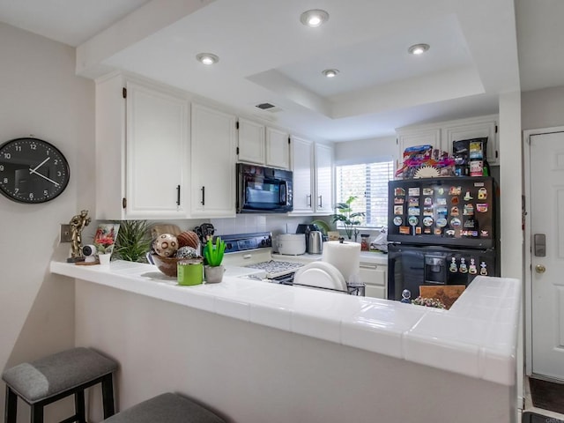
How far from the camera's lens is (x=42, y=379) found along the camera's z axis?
5.25 feet

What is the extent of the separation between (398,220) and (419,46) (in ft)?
4.60

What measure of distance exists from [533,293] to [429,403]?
2.62m

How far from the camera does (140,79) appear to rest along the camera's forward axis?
2.29m

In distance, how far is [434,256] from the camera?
9.14 ft

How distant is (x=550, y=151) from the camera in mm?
2773

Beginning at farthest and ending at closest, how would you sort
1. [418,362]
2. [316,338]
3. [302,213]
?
[302,213] → [316,338] → [418,362]

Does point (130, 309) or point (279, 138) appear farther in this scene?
point (279, 138)

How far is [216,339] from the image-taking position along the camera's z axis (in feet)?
4.45

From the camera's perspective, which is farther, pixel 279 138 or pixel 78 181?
pixel 279 138

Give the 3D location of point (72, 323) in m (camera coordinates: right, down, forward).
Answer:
(-1.36, 0.73, 2.22)

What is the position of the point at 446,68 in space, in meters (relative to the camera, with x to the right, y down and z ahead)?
(1.25, -1.09, 2.60)

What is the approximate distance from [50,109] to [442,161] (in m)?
3.02

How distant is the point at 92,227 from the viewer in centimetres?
230

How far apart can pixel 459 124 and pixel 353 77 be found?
1177 mm

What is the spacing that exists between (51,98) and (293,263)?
2449 mm

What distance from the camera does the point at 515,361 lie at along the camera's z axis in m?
0.72

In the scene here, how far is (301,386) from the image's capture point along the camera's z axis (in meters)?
1.11

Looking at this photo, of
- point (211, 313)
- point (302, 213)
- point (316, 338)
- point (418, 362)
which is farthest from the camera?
point (302, 213)

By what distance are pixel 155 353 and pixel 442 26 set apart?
2360 millimetres

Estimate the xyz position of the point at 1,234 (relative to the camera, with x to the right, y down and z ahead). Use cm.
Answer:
(-156, 13, 190)

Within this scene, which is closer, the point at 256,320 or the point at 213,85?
the point at 256,320

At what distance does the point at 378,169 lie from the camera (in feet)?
13.7
